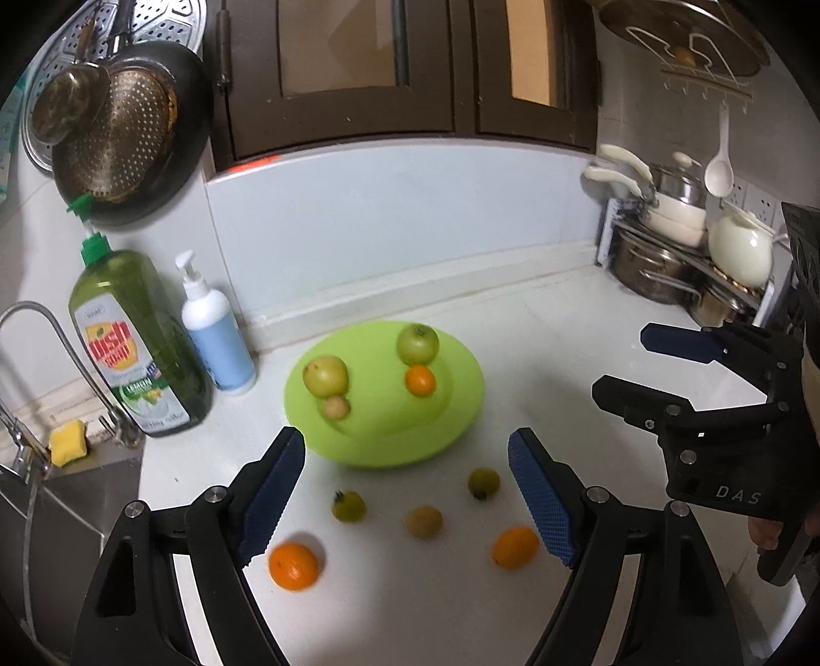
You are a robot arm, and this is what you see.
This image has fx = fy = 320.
Side to side, the width of the lime green plate at x=462, y=410 is about 0.218 m.
Comparing the white-blue pump bottle at x=218, y=333 and the green dish soap bottle at x=136, y=348, the smaller distance from the camera belongs to the green dish soap bottle.
The small tan fruit at x=337, y=406 lies at roughly 0.308 m from the camera.
The straight-line distance between the lime green plate at x=462, y=410 and the small tan fruit at x=337, y=406 is 0.125 m.
